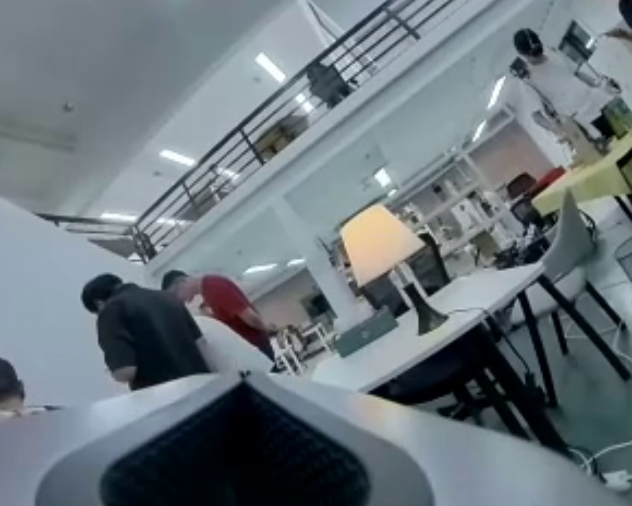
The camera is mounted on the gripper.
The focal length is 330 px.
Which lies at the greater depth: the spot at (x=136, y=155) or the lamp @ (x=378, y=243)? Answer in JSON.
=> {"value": "spot at (x=136, y=155)"}
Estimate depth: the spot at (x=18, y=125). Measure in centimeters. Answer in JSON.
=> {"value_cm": 372.7}
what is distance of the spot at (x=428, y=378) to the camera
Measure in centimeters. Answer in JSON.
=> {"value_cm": 140.9}
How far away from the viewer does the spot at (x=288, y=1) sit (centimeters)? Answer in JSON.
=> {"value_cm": 432.8}
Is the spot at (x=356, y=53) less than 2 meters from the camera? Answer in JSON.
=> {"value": false}
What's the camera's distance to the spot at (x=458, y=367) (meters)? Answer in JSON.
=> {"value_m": 1.253}
